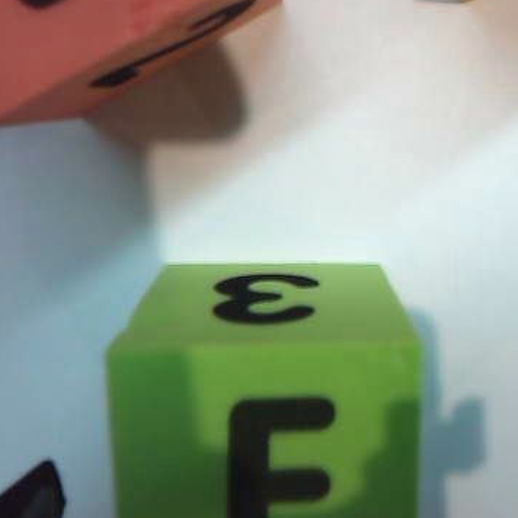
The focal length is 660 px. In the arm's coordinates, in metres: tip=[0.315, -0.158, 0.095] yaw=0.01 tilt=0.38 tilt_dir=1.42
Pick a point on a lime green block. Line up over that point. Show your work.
Lime green block: at (264, 381)
Where the gripper would land: (293, 449)
Offset right in the image ≈ -0.004 m
Offset up in the image ≈ 0.012 m
Image right, in the arm's axes = (cos(yaw), sin(yaw)) = (cos(0.01), sin(0.01)) = (1.000, 0.010)
Image up, in the arm's axes = (-sin(yaw), cos(yaw)) = (-0.010, 1.000)
Move = offset right × image right + offset up × image up = -0.004 × (1.000, 0.010) + 0.012 × (-0.010, 1.000) = (-0.004, 0.012) m
Target = tip + move = (0.315, -0.158) + (-0.004, 0.012) = (0.311, -0.146) m
Distance to move = √((-0.004)² + 0.012²) = 0.013 m
Lined up before moving (within 0.02 m)? 0.013 < 0.02, so yes
